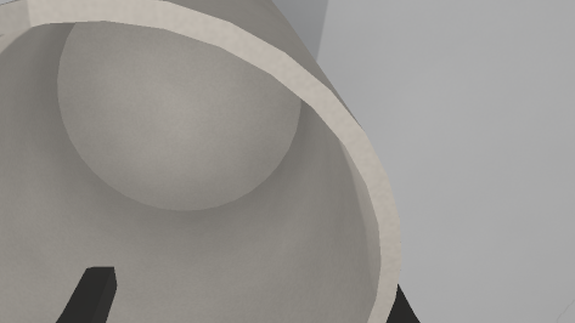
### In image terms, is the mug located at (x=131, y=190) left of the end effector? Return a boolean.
true

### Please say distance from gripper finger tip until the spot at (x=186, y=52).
76 millimeters

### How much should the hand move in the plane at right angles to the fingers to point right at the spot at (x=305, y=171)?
right by 19 millimeters, up by 7 millimeters

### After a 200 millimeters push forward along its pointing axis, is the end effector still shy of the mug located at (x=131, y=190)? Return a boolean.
false

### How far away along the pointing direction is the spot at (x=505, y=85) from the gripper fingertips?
72 millimeters

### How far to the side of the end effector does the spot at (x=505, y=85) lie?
right by 86 millimeters

